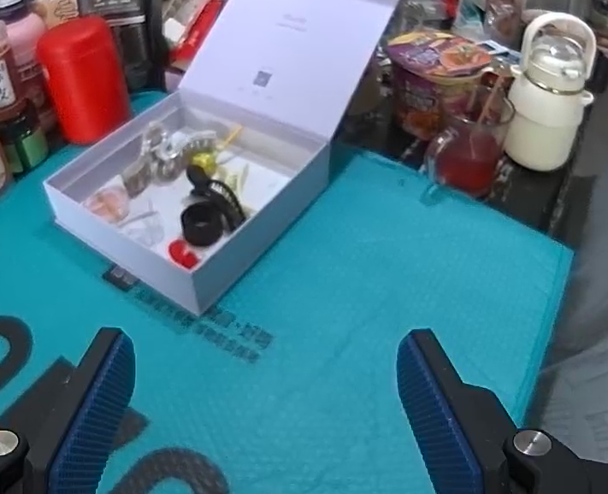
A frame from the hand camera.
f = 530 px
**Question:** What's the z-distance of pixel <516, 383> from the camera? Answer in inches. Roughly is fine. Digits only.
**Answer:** 16

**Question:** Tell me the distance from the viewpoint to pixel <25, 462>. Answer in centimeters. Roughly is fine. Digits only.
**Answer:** 7

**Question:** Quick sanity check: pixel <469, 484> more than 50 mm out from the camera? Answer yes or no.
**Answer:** Yes

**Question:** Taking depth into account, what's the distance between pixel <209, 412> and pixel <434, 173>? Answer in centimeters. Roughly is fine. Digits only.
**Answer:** 34

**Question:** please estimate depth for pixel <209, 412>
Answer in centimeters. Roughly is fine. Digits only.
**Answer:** 41

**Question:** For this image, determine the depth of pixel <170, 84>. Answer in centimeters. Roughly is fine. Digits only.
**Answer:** 72

